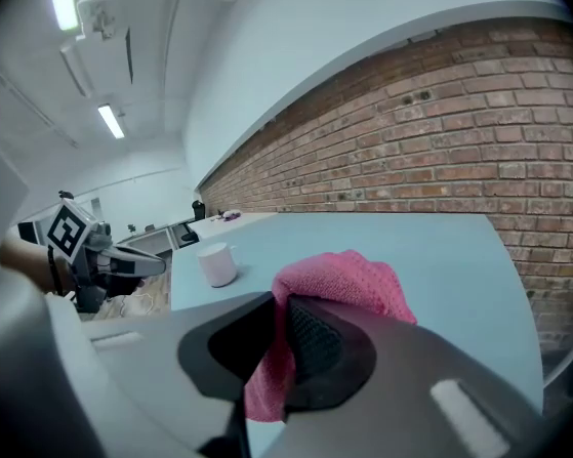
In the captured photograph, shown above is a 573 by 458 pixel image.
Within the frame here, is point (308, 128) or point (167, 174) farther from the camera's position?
point (167, 174)

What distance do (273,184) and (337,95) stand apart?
753mm

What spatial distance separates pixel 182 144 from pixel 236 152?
2947 mm

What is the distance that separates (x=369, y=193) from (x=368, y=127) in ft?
0.936

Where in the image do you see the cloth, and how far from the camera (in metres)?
(341, 288), 0.093 metres

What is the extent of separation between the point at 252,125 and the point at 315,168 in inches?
21.47

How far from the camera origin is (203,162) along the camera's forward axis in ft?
6.756

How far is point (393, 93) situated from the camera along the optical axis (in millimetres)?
394

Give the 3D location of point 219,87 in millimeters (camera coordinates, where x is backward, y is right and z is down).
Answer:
(-1059, -630, -1333)

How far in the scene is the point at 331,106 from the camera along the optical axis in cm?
59.9

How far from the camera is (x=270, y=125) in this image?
95.8 cm

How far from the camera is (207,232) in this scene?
3.685 feet

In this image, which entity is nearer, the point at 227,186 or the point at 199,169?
the point at 227,186

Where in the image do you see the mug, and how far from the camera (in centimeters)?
[219,263], 35.4 centimeters

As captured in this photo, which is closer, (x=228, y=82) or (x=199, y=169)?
(x=228, y=82)

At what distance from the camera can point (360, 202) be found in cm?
69.0

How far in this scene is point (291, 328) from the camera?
0.101 meters

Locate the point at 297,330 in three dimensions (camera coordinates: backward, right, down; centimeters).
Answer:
(-9.4, 0.8, 6.8)

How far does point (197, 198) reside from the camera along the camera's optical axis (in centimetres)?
356.4
